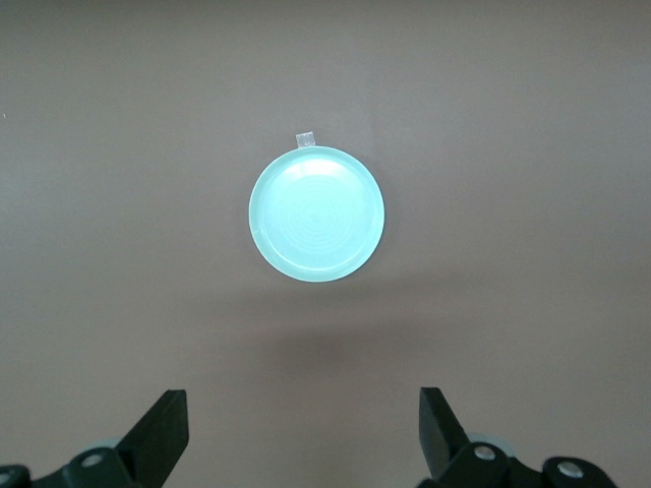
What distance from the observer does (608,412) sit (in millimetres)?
564

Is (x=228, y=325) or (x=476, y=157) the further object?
(x=228, y=325)

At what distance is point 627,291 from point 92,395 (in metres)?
0.792

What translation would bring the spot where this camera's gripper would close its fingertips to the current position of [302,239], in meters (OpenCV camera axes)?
(-0.026, -0.075, 0.385)

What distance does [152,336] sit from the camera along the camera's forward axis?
57.5 centimetres

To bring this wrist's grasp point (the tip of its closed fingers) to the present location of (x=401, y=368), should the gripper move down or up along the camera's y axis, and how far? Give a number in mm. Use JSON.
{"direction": "down", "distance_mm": 111}

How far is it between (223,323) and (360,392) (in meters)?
0.223

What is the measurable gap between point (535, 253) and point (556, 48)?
0.274 meters

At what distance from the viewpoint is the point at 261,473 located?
0.590 meters

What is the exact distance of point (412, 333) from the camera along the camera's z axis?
0.563 meters

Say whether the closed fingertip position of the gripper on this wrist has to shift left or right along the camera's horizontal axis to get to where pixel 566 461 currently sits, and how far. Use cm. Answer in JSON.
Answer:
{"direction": "right", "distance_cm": 7.1}

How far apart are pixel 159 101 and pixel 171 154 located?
73 millimetres

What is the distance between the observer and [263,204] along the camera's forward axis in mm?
545

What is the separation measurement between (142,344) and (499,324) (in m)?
0.518

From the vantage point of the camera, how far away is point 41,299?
574 mm

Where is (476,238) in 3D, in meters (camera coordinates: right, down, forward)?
(0.205, -0.014, 0.547)

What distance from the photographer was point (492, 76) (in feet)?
1.717

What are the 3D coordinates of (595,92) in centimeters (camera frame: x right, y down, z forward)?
(35.6, -20.9, 52.1)

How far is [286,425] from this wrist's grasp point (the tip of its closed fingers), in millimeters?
466

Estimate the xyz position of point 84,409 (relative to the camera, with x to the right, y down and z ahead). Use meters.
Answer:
(-0.368, 0.243, 0.590)

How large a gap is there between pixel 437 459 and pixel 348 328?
44.4 centimetres

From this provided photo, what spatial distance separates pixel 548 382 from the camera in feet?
1.847

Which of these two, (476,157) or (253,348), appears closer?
(476,157)

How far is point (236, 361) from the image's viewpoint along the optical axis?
57.5 cm
